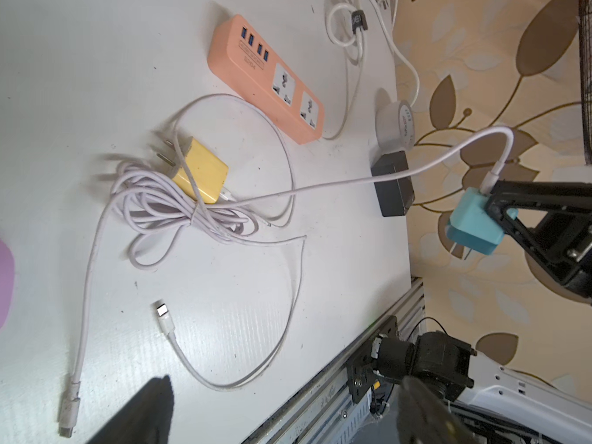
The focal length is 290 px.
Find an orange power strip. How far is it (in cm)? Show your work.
Pixel: (243, 60)
Opposite edges: (215, 30), (315, 139)
Size in pixels = sqrt((315 - 215)**2 + (139 - 30)**2) = 148 px
True size ~ 15.8 cm
Distance from the camera = focal length * true size / size in pixels = 290 * 15.8 / 148 = 31.0 cm
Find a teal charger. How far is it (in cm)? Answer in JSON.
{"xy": [474, 230], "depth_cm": 27.2}
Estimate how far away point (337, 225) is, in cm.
46.3
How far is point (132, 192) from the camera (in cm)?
22.4
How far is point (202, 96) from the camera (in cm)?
28.3
